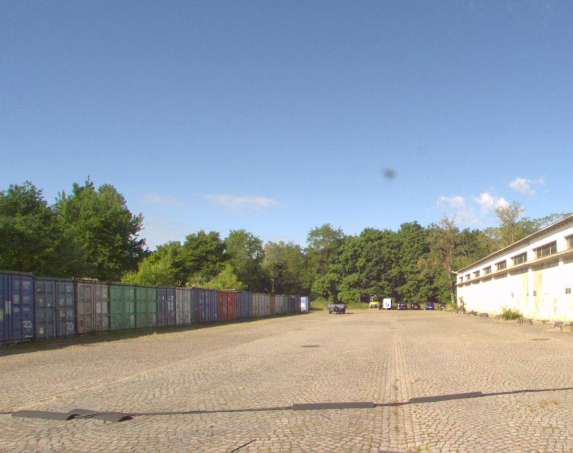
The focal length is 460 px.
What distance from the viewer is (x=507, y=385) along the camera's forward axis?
7.16 meters

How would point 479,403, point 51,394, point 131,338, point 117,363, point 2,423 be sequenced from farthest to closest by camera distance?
point 131,338 > point 117,363 > point 51,394 > point 2,423 > point 479,403

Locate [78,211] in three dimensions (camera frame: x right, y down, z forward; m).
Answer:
(-22.30, -1.05, 58.88)

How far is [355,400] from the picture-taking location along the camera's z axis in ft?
22.7

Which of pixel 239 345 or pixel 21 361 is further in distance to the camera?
pixel 239 345

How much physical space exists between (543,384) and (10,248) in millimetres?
47967

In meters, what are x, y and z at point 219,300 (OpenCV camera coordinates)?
(-5.13, 6.16, 39.53)

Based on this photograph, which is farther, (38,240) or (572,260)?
(38,240)

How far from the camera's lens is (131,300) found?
26797 mm

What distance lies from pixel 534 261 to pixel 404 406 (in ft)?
83.9

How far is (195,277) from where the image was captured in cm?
8267

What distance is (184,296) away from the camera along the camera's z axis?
3335 centimetres

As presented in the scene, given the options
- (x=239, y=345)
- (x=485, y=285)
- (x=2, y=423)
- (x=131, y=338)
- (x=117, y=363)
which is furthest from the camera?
(x=485, y=285)

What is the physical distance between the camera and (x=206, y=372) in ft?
34.7

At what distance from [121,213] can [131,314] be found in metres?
36.6

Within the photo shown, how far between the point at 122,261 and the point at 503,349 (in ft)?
176

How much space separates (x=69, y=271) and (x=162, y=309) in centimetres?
2681

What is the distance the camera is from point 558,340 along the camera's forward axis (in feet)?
43.5

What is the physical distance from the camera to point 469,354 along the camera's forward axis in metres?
11.7

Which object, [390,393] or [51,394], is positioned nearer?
[390,393]

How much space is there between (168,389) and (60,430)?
8.60 feet

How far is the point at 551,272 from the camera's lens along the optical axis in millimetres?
25589

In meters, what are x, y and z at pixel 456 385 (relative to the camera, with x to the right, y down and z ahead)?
(3.08, 2.80, 7.69)
